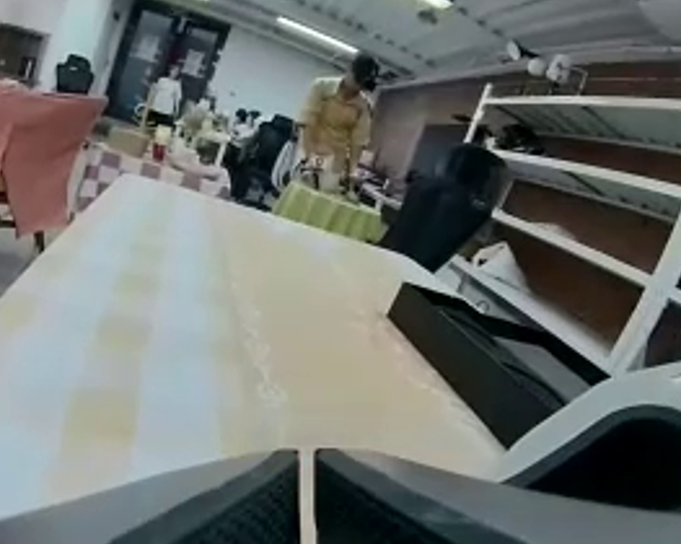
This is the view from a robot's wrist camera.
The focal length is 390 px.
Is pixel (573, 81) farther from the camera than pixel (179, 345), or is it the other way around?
Pixel (573, 81).
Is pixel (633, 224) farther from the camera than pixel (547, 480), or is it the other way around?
Pixel (633, 224).
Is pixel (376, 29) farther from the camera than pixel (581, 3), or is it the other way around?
Pixel (376, 29).
